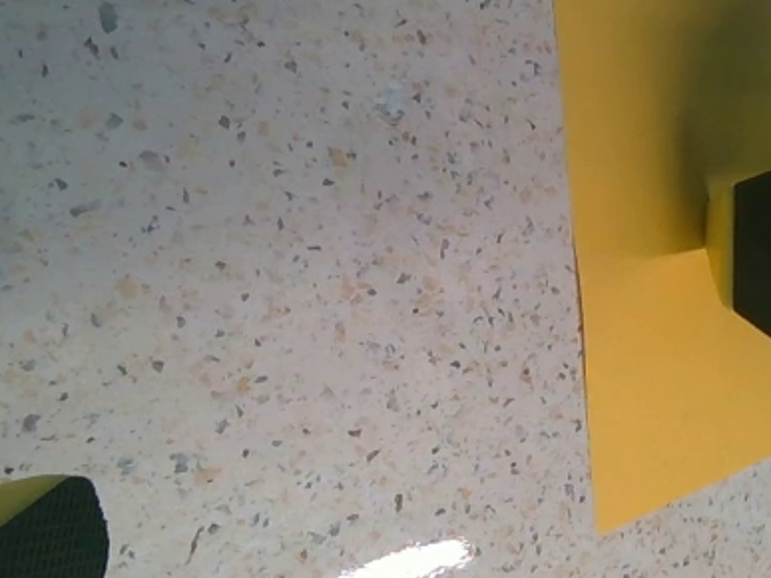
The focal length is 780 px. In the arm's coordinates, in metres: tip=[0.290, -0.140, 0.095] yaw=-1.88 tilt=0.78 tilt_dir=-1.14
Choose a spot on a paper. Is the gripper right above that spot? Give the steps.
Paper: pixel (728, 28)
Spot straight below the gripper: (231, 400)
Offset right in the picture ≈ 0.164 m
Offset up in the picture ≈ 0.105 m
Picture right, in the arm's axes = (cos(yaw), sin(yaw)) = (cos(-1.88), sin(-1.88)) = (-0.304, -0.953)
Picture up, in the arm's axes = (-sin(yaw), cos(yaw)) = (0.953, -0.304)
Move = offset right × picture right + offset up × picture up = 0.164 × (-0.304, -0.953) + 0.105 × (0.953, -0.304) = (0.050, -0.188) m
Target = tip + move = (0.290, -0.140) + (0.050, -0.188) = (0.340, -0.328) m
Distance to move = √(0.050² + (-0.188)²) = 0.195 m
Lined up (within 0.02 m)? 0.195 ≥ 0.02, so no
